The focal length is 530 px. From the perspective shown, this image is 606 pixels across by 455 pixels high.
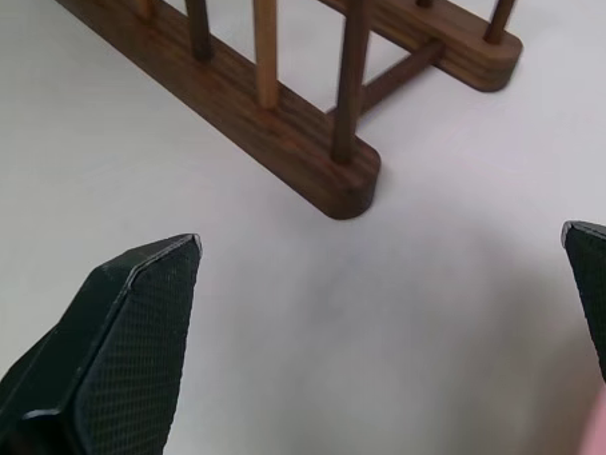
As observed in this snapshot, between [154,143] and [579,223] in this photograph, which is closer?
[579,223]

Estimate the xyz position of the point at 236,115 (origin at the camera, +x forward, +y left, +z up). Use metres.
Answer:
(0.193, 0.024, 0.041)

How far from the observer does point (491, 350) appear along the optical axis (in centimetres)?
15.7

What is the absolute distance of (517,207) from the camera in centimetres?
18.8

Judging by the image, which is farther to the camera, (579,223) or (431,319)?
(431,319)

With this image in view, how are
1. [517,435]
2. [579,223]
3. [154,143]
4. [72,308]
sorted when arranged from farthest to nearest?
[154,143] > [517,435] > [579,223] > [72,308]

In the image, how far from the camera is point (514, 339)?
6.26 inches

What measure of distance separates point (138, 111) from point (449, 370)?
155 mm

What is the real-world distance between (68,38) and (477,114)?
0.187 metres

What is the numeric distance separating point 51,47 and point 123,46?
1.43 inches

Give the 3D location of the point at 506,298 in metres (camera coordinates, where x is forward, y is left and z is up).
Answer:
(0.167, -0.066, -0.023)

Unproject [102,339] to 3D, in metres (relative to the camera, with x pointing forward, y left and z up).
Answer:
(0.066, 0.024, -0.014)

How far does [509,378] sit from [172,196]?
0.126 meters

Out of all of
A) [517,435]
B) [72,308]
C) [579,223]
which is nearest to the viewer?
[72,308]

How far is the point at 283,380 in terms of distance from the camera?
152 millimetres

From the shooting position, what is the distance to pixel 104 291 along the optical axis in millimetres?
73

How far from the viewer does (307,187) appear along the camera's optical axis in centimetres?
18.5

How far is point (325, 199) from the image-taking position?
18.0 cm

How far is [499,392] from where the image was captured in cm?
15.0

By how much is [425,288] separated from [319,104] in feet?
0.310

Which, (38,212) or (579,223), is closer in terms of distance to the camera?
(579,223)

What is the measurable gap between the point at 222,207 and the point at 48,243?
58 mm

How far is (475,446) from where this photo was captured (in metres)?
0.142
